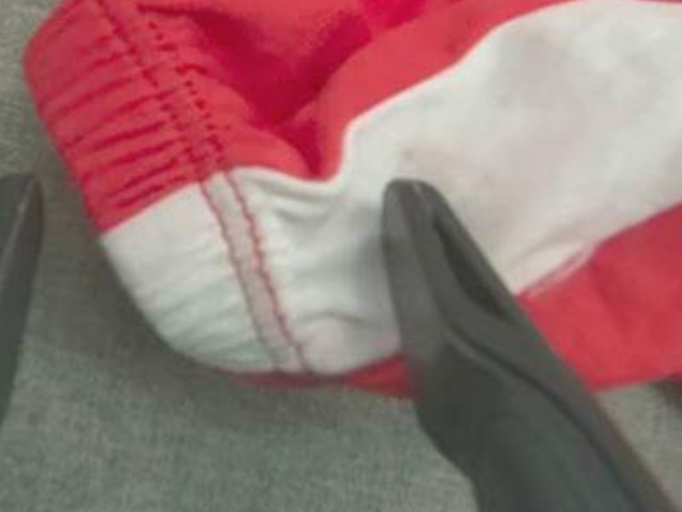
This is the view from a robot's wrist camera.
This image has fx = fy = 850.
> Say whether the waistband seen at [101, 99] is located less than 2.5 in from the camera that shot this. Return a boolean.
false
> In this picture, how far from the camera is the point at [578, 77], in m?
0.110 m, roughly.
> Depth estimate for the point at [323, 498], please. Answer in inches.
5.1 in.
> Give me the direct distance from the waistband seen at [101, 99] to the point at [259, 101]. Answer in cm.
They're about 2.3 cm apart.
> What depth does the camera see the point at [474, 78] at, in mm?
It's about 110 mm away.
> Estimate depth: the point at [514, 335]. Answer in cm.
Approximately 8.4 cm.
